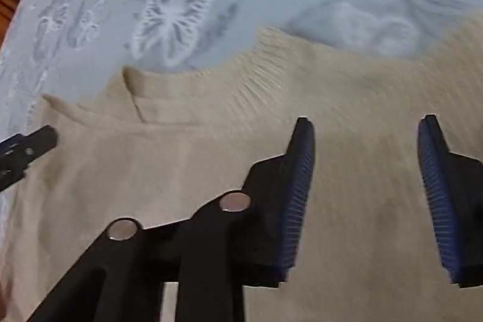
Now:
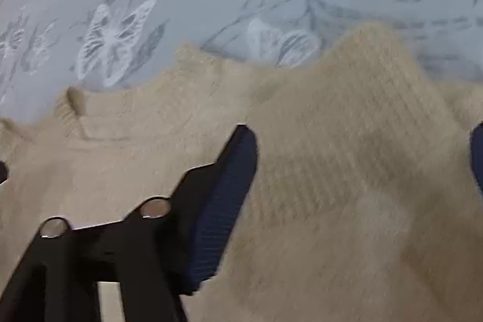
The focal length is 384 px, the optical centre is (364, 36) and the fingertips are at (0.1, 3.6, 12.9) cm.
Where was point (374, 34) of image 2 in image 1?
out of view
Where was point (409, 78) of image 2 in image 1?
out of view
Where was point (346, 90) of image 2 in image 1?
[462, 82]
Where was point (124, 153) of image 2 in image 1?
[191, 139]
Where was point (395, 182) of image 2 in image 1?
out of view
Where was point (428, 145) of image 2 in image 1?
out of view
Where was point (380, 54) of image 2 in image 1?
out of view
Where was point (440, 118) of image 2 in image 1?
out of view
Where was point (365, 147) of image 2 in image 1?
out of view
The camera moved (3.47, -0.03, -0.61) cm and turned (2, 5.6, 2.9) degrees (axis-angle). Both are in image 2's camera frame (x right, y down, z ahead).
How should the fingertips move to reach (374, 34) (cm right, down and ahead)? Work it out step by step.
Same point in image 1: out of view, so can't triangulate
Depth ≈ 16.3 cm
Right of the camera = (x − centre x) × depth / focal length = (374 − 364) × 16.3 / 384 = 0.4 cm
Down from the camera = (y − centre y) × depth / focal length = (34 − 36) × 16.3 / 384 = -0.1 cm
From the fingertips = (right, down, depth) − fingertips = (0.4, -0.1, 16.3) − (0.1, 3.6, 12.9) = (0.3, -3.7, 3.4) cm
Between the fingers? no
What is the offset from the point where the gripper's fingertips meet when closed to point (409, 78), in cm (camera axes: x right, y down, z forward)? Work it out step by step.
Same point in image 1: out of view, so can't triangulate
Depth ≈ 15.0 cm
Right of the camera = (x − centre x) × depth / focal length = (409 − 364) × 15.0 / 384 = 1.8 cm
Down from the camera = (y − centre y) × depth / focal length = (78 − 36) × 15.0 / 384 = 1.6 cm
From the fingertips = (right, down, depth) − fingertips = (1.8, 1.6, 15.0) − (0.1, 3.6, 12.9) = (1.7, -2.0, 2.1) cm
Between the fingers? no
